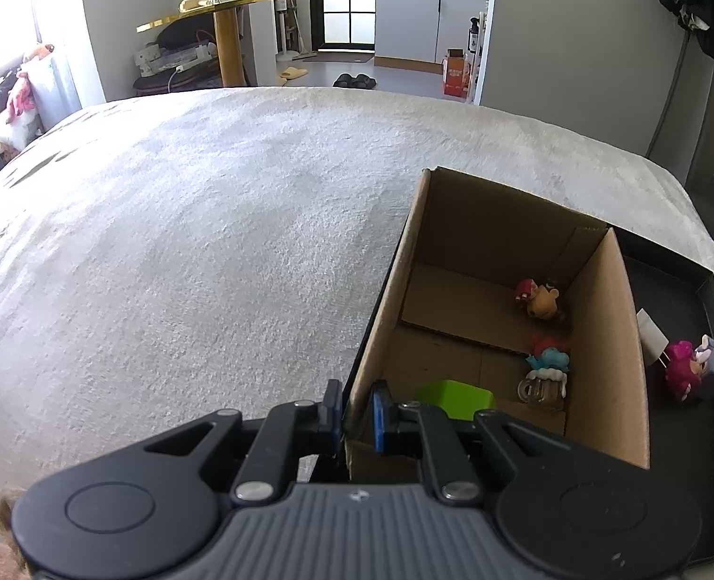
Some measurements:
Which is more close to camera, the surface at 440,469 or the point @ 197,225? the surface at 440,469
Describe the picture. A black two-fingered gripper is at the edge of an open cardboard box holding small toys and a green object, on a pale grey covered surface with a room behind it.
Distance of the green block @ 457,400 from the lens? 15.7 centimeters
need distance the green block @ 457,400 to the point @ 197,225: 30.8 centimeters
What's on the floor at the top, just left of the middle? Dark slippers and tan slippers
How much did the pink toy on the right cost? The photo doesn't show its price, so I can't tell.
